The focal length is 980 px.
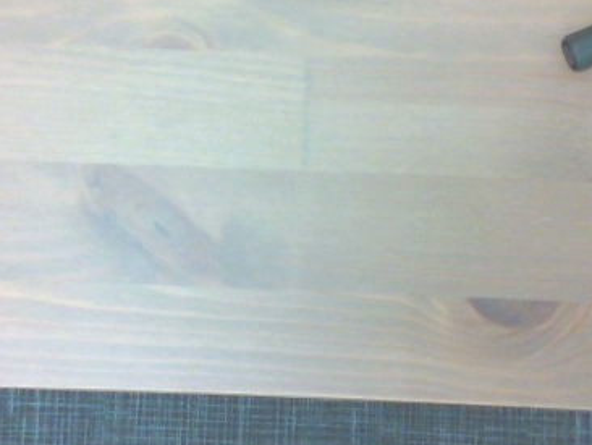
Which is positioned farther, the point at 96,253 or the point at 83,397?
the point at 83,397

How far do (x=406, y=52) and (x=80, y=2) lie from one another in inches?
5.06

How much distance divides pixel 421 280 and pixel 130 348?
0.11m

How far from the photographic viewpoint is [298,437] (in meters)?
1.09

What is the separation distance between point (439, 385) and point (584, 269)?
0.07 m

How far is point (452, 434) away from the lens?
3.568ft

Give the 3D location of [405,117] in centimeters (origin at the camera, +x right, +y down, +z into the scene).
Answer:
(4.2, -4.1, 37.8)

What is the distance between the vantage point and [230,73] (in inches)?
14.87

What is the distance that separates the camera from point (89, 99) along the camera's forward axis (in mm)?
377

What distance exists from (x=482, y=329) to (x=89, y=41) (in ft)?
0.61

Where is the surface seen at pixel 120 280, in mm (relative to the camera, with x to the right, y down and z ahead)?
(-67, 22, 375)

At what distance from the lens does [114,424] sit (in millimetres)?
1090

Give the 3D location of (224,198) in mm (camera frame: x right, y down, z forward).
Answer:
(-28, -9, 376)

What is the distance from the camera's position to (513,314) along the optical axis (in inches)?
14.80

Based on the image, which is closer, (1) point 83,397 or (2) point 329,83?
(2) point 329,83

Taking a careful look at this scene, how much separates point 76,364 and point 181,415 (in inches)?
28.87

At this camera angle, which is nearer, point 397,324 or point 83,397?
point 397,324

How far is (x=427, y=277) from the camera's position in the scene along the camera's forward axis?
1.235 feet

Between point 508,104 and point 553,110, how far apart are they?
17 millimetres

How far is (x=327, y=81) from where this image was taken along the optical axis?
14.89 inches

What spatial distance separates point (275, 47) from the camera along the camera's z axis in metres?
0.38
